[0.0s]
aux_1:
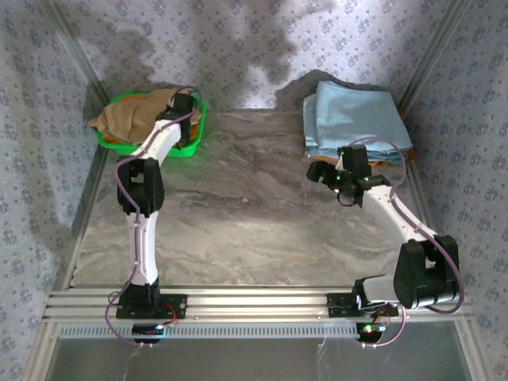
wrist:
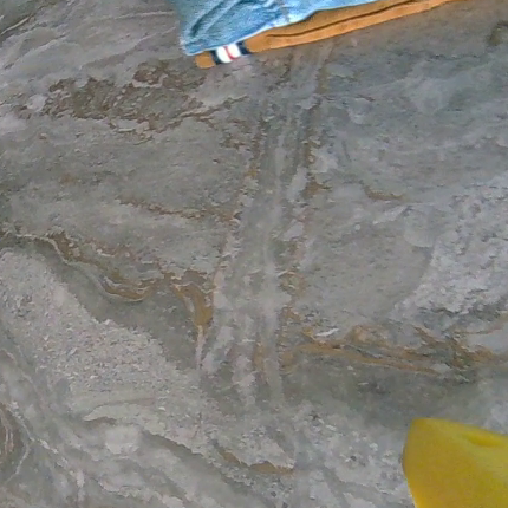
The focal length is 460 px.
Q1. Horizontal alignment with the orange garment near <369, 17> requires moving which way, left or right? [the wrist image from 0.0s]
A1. right

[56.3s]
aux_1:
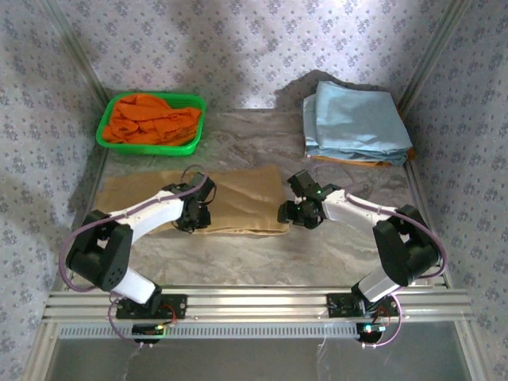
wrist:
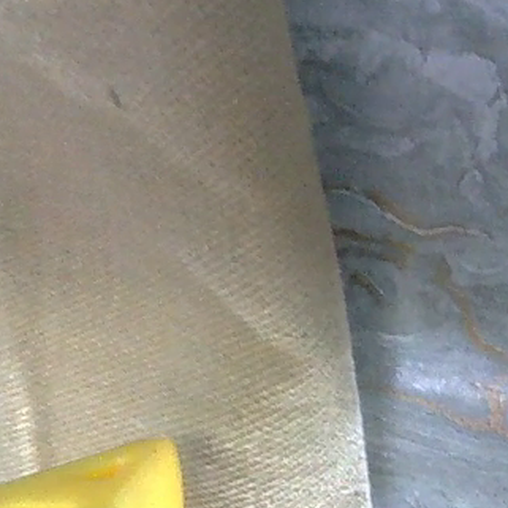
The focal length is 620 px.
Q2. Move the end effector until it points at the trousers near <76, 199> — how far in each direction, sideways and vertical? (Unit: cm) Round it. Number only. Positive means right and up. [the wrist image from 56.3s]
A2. (-5, 3)

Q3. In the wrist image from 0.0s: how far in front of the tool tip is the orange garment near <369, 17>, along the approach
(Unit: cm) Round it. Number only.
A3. 17

